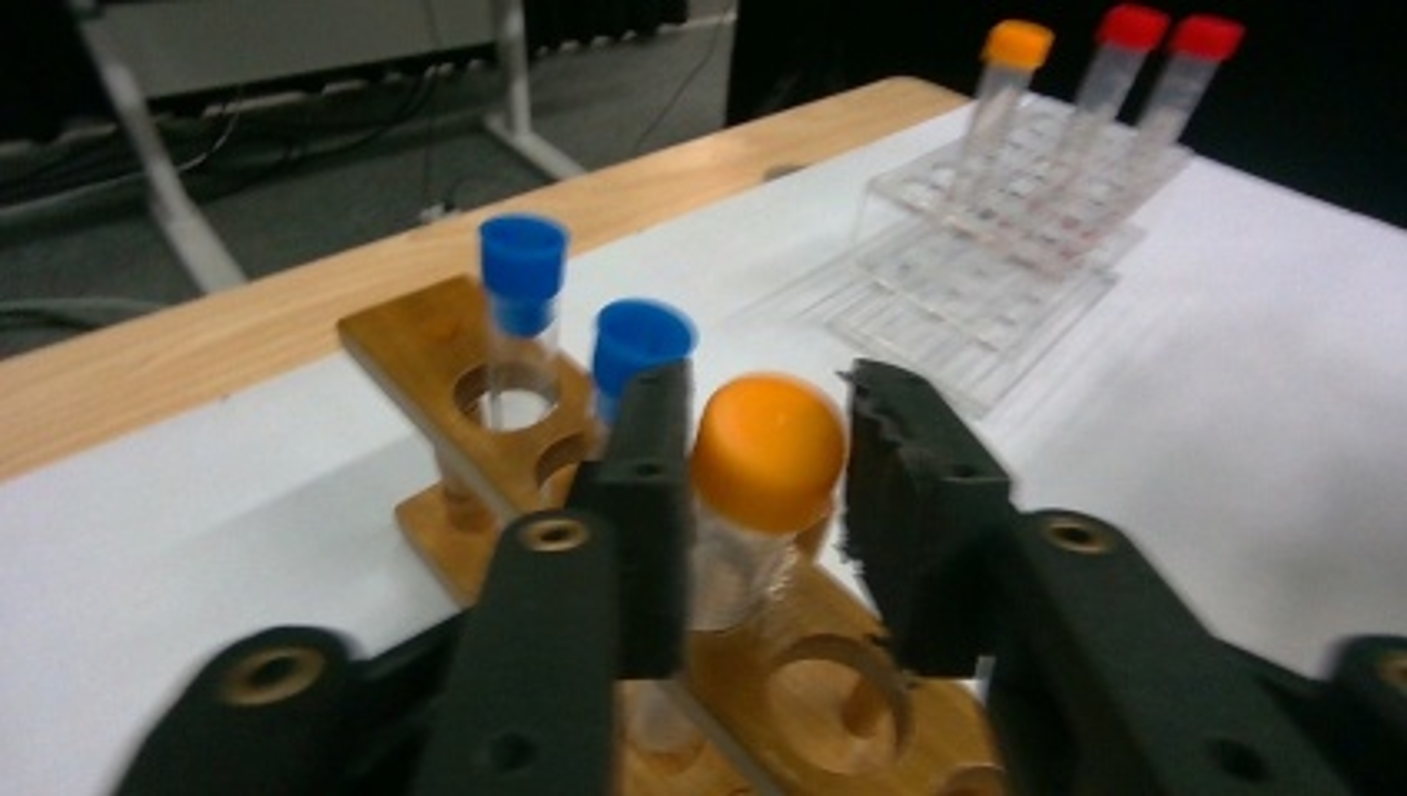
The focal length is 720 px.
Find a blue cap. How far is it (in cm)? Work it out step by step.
Position in the image: (519, 240)
Edge pixels: (522, 217), (522, 336)
Size in pixels = 336 - 217 = 119 px
True size ≈ 2.3 cm
Depth = focal length · true size / size in pixels = 720 · 2.3 / 119 = 13.9 cm
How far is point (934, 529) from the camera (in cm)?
7.3
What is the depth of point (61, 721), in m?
0.18
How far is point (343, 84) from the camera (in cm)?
192.3
